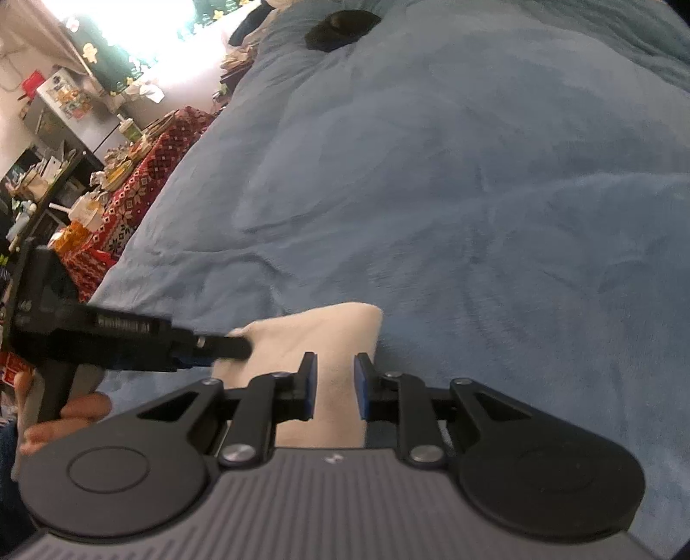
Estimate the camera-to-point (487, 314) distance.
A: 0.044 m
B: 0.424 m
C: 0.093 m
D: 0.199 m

D: 0.199 m

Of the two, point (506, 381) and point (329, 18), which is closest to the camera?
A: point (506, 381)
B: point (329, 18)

A: point (506, 381)

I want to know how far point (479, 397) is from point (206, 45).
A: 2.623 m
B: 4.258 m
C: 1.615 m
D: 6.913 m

A: 2.623 m

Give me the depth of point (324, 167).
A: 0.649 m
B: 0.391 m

B: 0.391 m

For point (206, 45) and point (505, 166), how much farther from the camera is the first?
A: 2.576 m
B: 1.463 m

B: 1.463 m

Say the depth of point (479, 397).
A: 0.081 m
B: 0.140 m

A: 0.081 m

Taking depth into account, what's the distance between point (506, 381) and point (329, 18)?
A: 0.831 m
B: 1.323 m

B: 1.323 m

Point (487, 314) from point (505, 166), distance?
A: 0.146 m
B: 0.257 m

A: 0.146 m

